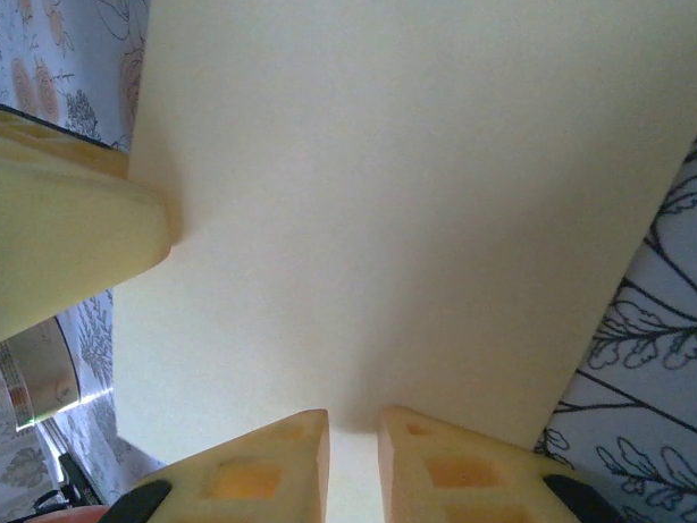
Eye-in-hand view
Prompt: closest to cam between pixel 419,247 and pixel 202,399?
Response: pixel 419,247

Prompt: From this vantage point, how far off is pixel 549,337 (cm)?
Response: 6.1

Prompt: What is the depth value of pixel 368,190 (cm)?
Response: 7.6

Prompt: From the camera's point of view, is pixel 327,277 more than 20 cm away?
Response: no

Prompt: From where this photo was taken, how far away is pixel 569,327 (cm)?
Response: 5.9

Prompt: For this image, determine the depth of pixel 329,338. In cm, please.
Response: 8.9

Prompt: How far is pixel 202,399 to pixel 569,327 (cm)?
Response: 9.9

